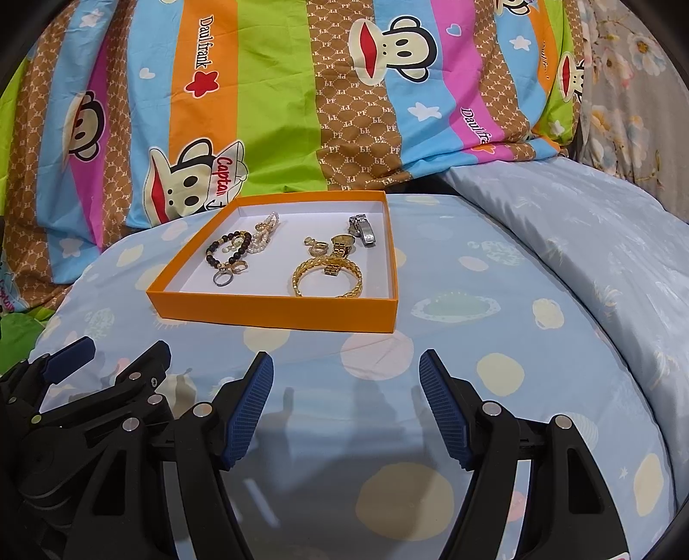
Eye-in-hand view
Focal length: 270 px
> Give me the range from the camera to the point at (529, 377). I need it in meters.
Roughly 0.143 m.
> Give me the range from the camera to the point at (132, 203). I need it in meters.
Roughly 0.378 m.
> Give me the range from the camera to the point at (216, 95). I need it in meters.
Roughly 0.355 m.
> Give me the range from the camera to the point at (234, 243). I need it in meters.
Roughly 0.288 m.
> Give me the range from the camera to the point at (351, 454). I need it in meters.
Roughly 0.121 m.
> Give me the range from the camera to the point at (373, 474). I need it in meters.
Roughly 0.112 m.
